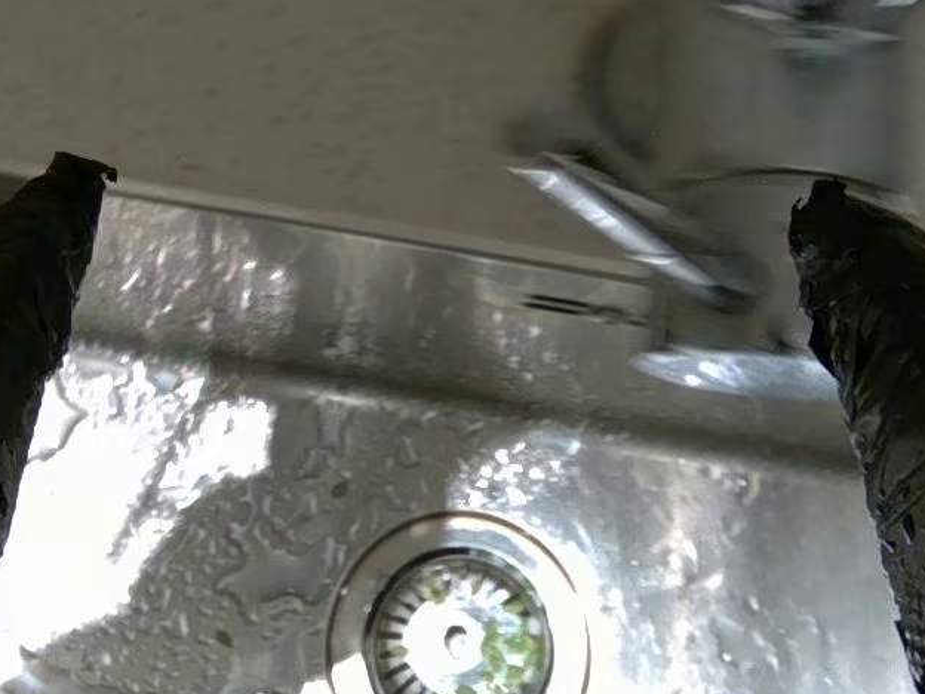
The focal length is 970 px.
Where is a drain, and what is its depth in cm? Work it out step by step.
Location: (455, 635)
Edge pixels: (331, 646), (587, 646)
Apparent span = 587 - 331 = 256 px
Physical span ≈ 11.2 cm
Distance = focal length × physical span / apparent span = 970 × 11.2 / 256 = 42.4 cm
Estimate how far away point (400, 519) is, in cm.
42.6
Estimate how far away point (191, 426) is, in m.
0.42
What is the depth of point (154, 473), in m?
0.42
